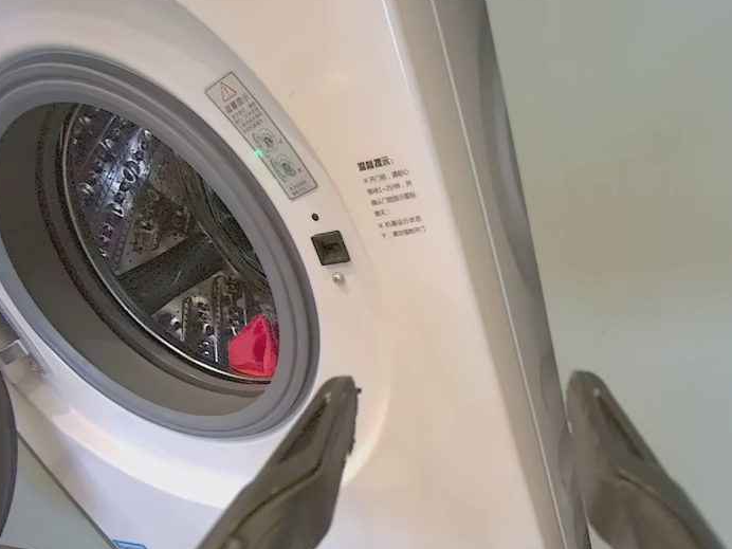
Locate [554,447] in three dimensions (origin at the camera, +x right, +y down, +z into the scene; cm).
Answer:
(13.9, 12.9, 36.0)

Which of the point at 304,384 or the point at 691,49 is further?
the point at 304,384

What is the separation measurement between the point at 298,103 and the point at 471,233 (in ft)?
0.387

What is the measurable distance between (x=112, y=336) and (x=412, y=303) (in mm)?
382

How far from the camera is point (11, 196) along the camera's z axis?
49.4 centimetres

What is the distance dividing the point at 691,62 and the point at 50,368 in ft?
2.032

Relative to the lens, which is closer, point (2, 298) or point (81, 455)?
point (2, 298)

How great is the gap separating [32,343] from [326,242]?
378 mm

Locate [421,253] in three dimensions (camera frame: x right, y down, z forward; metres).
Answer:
(0.033, -0.012, 0.305)

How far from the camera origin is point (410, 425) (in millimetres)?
380

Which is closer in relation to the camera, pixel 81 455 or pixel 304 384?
pixel 304 384

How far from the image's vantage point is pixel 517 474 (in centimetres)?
36.0

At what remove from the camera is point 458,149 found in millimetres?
277

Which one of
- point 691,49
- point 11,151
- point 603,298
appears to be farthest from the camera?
point 11,151

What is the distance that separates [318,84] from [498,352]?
0.189 metres

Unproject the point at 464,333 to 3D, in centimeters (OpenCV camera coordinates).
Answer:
(6.3, 3.8, 32.0)

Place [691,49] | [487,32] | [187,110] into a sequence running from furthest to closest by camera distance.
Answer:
[187,110] → [487,32] → [691,49]

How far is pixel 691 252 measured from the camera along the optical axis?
0.247 m

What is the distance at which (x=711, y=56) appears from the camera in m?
0.209

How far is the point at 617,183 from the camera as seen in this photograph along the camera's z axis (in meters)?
0.248

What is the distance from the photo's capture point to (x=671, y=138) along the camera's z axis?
22.9 cm

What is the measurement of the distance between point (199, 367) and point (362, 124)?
15.99 inches

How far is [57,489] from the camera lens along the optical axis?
28.21 inches
